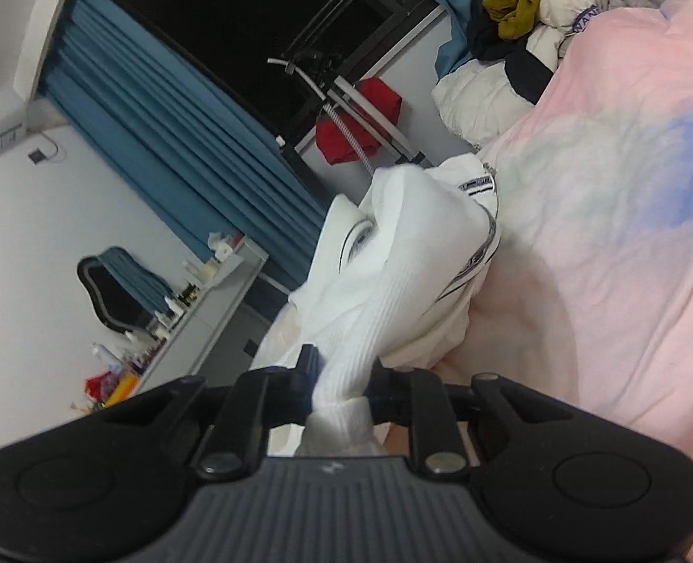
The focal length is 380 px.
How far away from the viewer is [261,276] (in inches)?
75.31

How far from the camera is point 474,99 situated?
967 millimetres

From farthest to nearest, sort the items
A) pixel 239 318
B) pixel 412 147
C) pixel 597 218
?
pixel 239 318
pixel 412 147
pixel 597 218

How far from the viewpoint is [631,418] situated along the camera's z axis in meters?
0.17

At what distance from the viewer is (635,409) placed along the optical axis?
0.17 metres

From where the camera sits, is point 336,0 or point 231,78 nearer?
point 336,0

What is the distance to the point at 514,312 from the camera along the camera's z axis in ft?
1.05

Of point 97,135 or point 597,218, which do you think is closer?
point 597,218

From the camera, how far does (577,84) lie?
1.294 ft

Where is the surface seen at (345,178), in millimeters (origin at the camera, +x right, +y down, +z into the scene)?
(-2, -464, 1695)

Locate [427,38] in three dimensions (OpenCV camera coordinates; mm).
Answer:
(324, -937, 1260)

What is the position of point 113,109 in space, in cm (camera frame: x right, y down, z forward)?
(-125.8, -91.8, 164.9)

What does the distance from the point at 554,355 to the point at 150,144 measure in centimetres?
206.4

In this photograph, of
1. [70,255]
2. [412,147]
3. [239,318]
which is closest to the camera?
[412,147]

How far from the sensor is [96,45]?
1452 millimetres

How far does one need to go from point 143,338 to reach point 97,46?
62.14 inches

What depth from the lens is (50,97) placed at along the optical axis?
166.0 cm

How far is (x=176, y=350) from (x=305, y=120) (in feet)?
3.77

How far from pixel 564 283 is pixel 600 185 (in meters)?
0.11

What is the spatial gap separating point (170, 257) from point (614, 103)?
2.07 metres

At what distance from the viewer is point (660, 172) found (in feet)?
0.84

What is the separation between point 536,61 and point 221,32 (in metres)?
1.46
